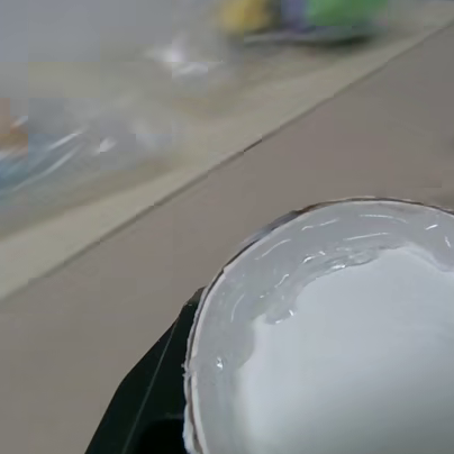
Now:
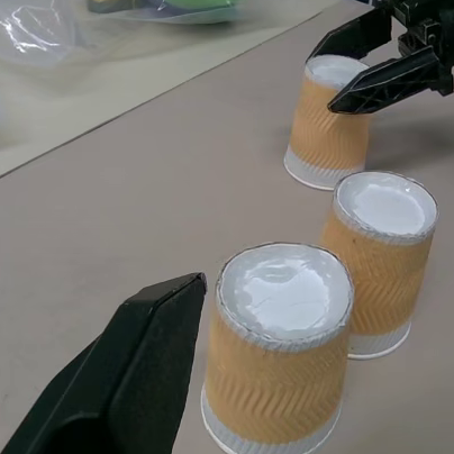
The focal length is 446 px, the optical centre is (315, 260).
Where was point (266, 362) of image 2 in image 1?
out of view
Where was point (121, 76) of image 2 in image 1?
[269, 97]
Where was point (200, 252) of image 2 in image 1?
hidden
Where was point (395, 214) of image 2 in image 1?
out of view
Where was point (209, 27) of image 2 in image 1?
[346, 44]
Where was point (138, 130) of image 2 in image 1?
[295, 145]
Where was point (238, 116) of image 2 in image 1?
[397, 122]
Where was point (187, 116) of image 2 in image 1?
[342, 127]
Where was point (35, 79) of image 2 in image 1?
[189, 107]
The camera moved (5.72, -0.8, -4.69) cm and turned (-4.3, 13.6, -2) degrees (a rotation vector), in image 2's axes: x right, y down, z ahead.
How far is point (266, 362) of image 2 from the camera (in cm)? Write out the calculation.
Same point in image 1: out of view, so can't triangulate
Depth by eye ≈ 15.8 cm
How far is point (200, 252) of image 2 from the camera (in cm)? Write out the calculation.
Same point in image 1: hidden, so can't triangulate
Depth by eye ≈ 28.7 cm
